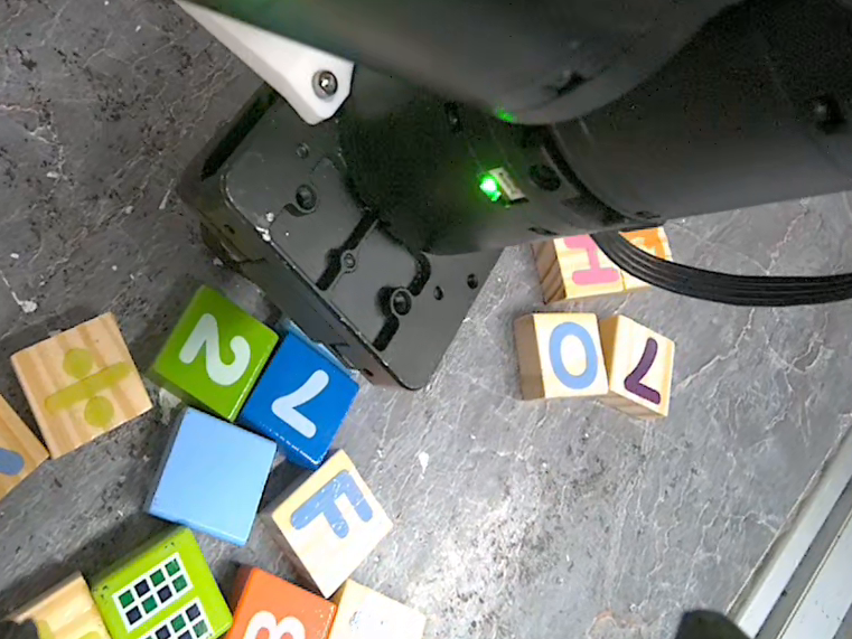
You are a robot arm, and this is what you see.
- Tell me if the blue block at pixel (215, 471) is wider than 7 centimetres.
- no
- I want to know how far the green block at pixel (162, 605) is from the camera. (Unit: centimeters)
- 20 centimetres or so.
